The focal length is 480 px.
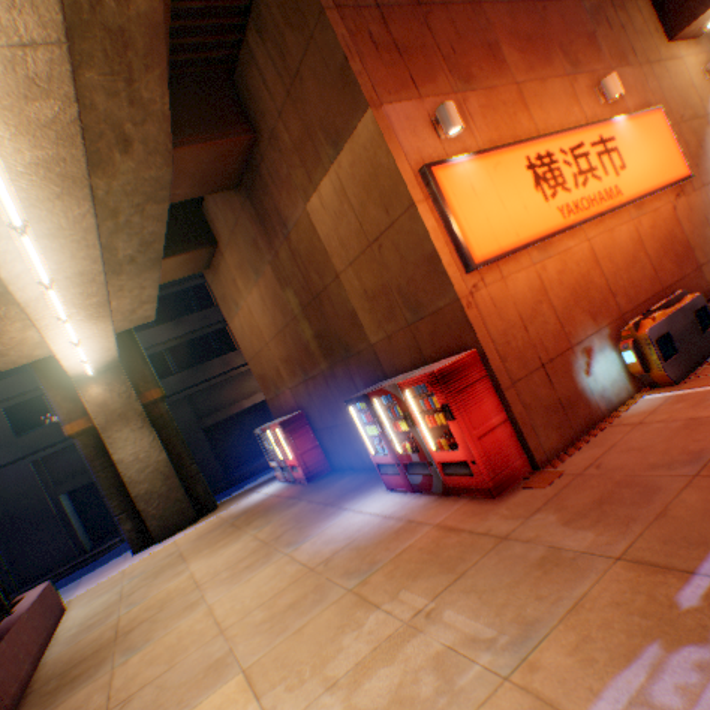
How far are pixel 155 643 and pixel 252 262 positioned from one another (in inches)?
356

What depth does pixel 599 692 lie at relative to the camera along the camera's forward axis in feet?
9.53

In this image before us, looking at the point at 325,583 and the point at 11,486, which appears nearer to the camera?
the point at 325,583

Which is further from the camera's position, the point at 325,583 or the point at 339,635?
the point at 325,583

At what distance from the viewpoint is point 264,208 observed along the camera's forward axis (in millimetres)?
11319

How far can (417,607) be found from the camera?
16.2 ft

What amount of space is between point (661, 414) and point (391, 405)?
432 centimetres

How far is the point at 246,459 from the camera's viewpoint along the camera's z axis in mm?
32511

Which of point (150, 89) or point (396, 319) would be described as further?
point (396, 319)

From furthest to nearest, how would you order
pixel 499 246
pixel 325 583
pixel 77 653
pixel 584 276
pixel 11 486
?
pixel 11 486 > pixel 77 653 > pixel 584 276 > pixel 499 246 > pixel 325 583

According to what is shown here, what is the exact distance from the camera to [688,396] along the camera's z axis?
6818 mm

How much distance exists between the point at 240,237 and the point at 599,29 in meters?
9.58

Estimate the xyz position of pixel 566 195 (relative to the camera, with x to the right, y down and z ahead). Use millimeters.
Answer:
(3661, -2720, 8060)

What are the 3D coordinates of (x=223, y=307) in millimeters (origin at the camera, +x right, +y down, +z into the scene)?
(-4554, -1626, 17428)

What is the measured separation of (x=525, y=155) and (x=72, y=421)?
16077 millimetres

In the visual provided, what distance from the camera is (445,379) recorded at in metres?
6.73

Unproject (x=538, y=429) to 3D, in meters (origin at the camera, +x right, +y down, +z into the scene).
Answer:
(2.79, 1.13, 7.00)

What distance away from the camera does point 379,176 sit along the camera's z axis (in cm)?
737

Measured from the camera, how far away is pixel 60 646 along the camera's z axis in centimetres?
1008

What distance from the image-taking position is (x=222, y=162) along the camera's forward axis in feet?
34.5

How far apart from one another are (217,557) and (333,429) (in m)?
4.24

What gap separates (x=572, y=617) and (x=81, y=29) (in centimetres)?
792

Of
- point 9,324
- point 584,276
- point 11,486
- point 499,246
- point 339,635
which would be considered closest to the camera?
point 339,635
